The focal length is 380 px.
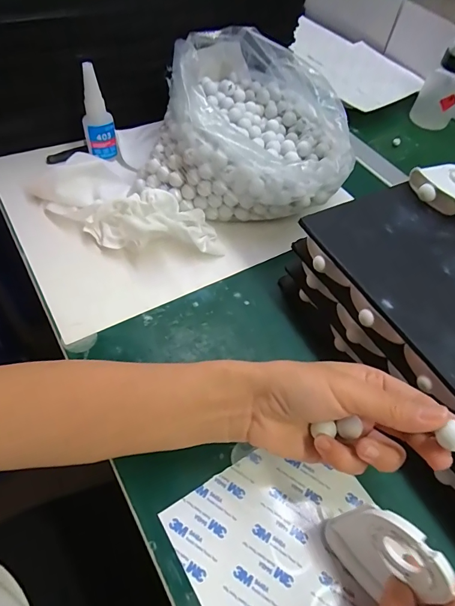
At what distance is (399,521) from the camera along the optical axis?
204 millimetres

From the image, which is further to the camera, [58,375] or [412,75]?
[412,75]

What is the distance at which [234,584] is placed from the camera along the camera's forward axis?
0.805ft

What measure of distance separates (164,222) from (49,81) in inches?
9.05

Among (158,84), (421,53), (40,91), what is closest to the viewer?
(40,91)

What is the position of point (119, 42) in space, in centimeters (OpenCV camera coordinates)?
(-12.2, -29.6, 43.6)

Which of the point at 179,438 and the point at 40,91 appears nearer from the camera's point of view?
the point at 179,438

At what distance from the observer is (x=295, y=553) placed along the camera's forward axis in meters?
0.259

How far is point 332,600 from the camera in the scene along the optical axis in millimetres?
246

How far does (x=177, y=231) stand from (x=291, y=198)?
0.121m

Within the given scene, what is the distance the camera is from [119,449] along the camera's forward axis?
0.261 m

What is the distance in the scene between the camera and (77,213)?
1.319 feet

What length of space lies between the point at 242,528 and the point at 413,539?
0.114 metres

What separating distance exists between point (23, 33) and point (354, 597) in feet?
1.841

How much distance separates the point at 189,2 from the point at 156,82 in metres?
0.094

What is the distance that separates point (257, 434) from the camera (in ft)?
0.801

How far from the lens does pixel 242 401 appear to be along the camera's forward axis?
0.806 ft

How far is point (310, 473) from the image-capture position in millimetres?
291

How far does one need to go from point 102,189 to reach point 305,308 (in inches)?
10.16

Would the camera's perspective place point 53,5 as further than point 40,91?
No

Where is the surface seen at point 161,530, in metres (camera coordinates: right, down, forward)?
(-0.045, 0.153, 0.259)

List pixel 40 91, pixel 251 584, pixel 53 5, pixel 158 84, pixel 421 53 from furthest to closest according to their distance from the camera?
pixel 421 53 → pixel 158 84 → pixel 40 91 → pixel 53 5 → pixel 251 584

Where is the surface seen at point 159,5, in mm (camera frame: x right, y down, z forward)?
(-78, -343, 441)
